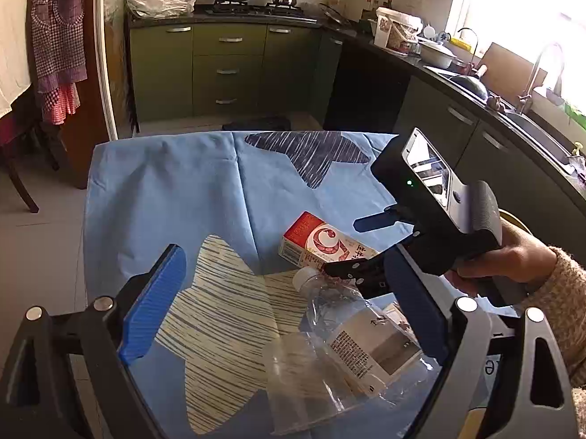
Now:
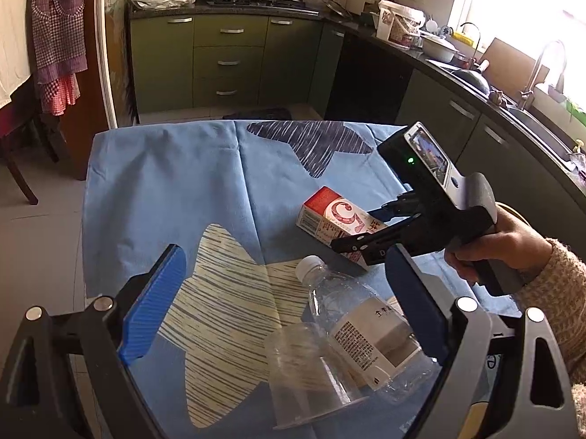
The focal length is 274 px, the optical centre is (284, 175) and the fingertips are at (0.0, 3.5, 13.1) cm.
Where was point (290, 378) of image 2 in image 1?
[288, 385]
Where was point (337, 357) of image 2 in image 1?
[334, 366]
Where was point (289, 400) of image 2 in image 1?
[286, 407]
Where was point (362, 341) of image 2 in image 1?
[357, 350]
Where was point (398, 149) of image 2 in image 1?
[392, 167]
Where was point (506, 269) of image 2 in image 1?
[511, 284]
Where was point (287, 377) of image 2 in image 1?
[285, 384]
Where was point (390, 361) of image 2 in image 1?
[385, 369]
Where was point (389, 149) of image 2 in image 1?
[382, 168]
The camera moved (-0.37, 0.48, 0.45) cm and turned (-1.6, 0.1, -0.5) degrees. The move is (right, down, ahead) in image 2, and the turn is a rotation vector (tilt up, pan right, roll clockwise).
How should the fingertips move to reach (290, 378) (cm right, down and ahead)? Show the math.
Match in image 1: (288, 385)
Lens distortion: too large to triangulate
Depth by eye ≈ 15.6 cm
Right of the camera ≈ 0.4 cm
Down from the camera ≈ 14.4 cm
Offset = (right, down, depth) - fingertips = (0.4, 14.4, 15.6) - (0.0, 3.5, 13.1) = (0.4, 10.9, 2.5) cm
Is that point where the fingertips would close? no
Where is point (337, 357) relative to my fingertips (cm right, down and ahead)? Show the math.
Match in image 1: (334, 366)
Lens distortion: too large to triangulate
Depth by eye ≈ 17.8 cm
Right of the camera ≈ 4.2 cm
Down from the camera ≈ 14.4 cm
Offset = (right, down, depth) - fingertips = (4.2, 14.4, 17.8) - (0.0, 3.5, 13.1) = (4.2, 10.9, 4.7) cm
Is that point where the fingertips would close? no
